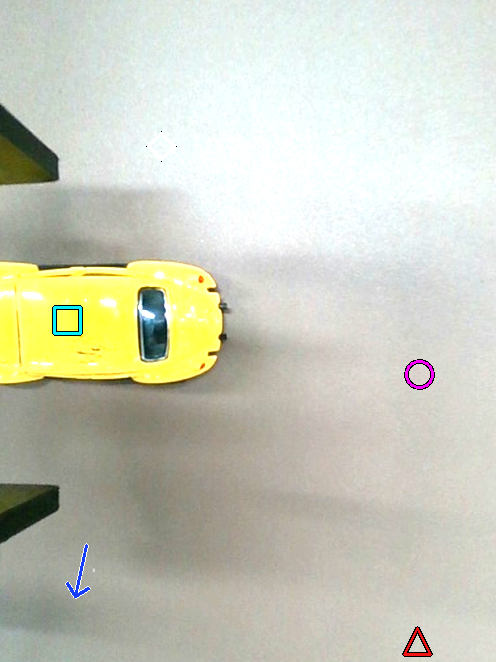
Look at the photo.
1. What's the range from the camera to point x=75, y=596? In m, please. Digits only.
0.218
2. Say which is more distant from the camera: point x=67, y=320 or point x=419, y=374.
point x=419, y=374
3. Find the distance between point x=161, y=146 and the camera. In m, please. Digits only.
0.202
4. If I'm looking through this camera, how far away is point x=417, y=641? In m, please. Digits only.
0.206
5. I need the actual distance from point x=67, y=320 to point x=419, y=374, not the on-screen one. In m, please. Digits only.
0.132
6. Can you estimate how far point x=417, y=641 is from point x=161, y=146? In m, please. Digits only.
0.228
